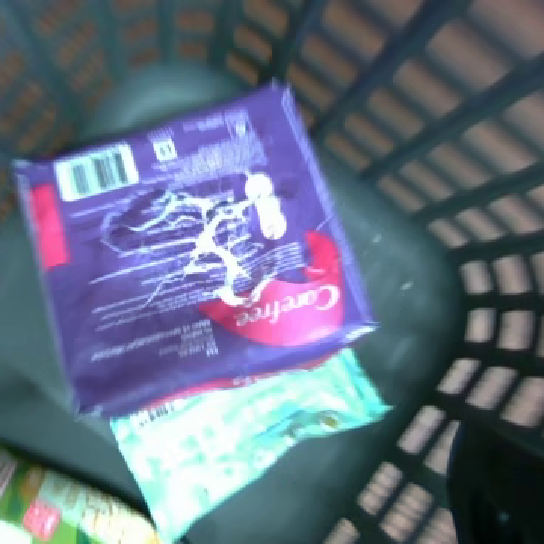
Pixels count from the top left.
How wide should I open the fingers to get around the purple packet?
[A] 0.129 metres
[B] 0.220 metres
A
